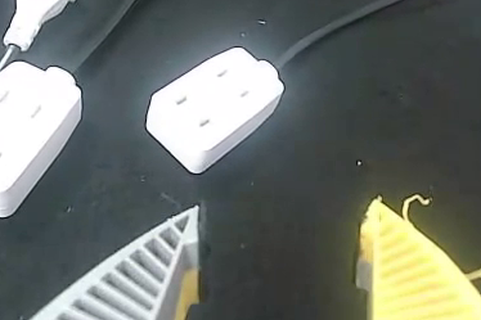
Question: Two claims: the smaller outlet block at (214, 108) is to the left of the three-way outlet block at (0, 135), or the smaller outlet block at (214, 108) is to the right of the three-way outlet block at (0, 135), from the camera's view. Which direction appears in the true claim: left or right?
Answer: right

Question: If the photo is rotated 180 degrees, on which side of the smaller outlet block at (214, 108) does the three-way outlet block at (0, 135) appear, left or right?
Answer: right

